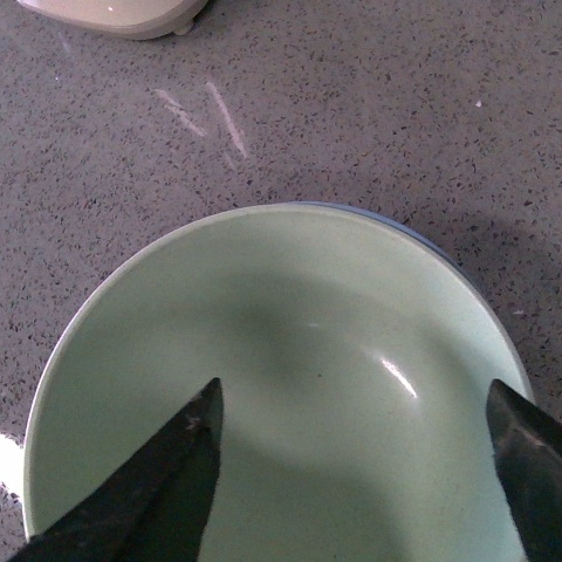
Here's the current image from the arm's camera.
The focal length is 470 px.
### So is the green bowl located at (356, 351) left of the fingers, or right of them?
right

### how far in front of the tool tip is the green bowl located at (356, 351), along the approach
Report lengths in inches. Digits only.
3.1

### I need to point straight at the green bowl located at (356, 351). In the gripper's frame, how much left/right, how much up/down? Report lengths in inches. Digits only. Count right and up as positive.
0.5, -2.0

